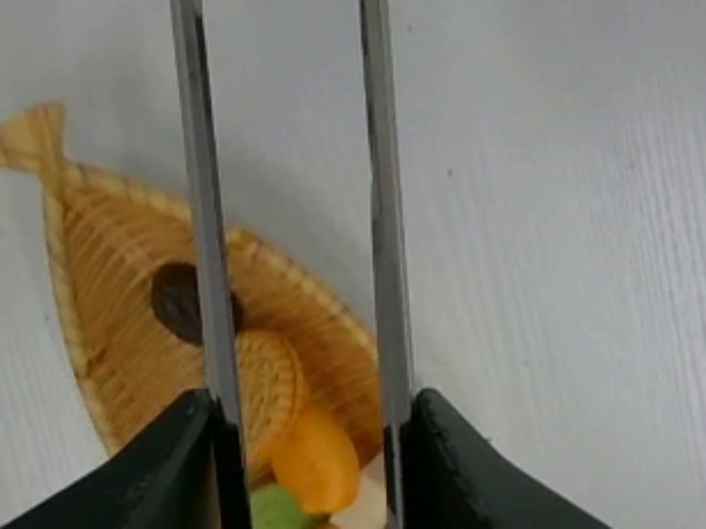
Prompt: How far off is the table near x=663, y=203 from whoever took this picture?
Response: 13.8 inches

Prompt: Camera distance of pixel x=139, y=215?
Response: 11.9 inches

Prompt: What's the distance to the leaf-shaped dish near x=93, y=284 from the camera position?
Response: 12.3 inches

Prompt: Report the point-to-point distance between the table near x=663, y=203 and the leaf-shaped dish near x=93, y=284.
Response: 8.5 inches

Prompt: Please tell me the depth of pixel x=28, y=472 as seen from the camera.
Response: 13.9 inches

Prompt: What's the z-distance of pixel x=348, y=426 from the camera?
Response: 12.8 inches

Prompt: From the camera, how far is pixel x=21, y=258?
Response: 13.5 inches

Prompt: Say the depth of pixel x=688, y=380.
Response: 14.1 inches

